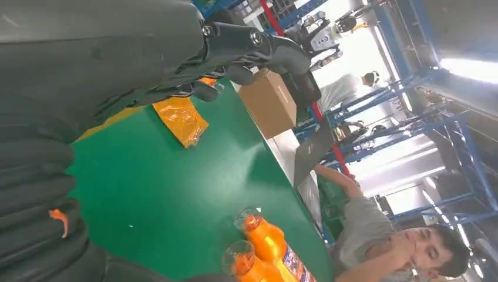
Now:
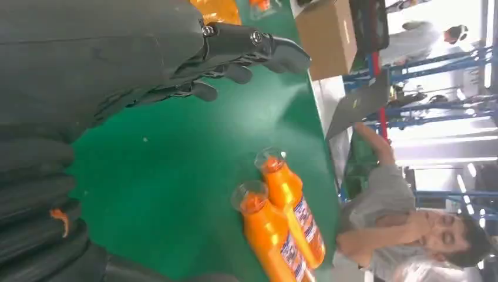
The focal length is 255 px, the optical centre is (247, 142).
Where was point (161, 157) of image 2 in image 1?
[148, 239]
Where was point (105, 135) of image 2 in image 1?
[94, 229]
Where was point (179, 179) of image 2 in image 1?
[169, 256]
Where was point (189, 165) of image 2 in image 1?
[175, 241]
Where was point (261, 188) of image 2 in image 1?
[246, 247]
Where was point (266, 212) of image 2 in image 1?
[257, 269]
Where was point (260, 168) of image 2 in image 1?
[241, 228]
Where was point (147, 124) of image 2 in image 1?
[130, 211]
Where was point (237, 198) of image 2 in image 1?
[227, 262]
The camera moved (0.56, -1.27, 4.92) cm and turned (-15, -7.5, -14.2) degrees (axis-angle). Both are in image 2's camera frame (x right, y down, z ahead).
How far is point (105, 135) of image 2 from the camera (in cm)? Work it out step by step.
Same point in image 1: (94, 229)
Lens distortion: small
With the camera's turn undone = (94, 229) rotated by (15, 7.5, 14.2) degrees = (133, 125)
Disparity in x = 133 - 105 = 28 px
Pixels from centre = 133 - 247 = -114 px
Depth = (focal length * move right - pixels from centre * move ahead) / disparity = (255 * 0.56 - (-114) * 4.92) / 28 = (142.8 - (-560.88)) / 28 = 703.68 / 28 = 25.1 cm
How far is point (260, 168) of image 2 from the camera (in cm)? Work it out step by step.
Same point in image 1: (241, 228)
Lens distortion: small
With the camera's turn undone = (241, 228) rotated by (15, 7.5, 14.2) degrees = (262, 159)
Disparity in y = 159 - 168 = -9 px, too small to triangulate
Estimated depth: about 49.8 cm
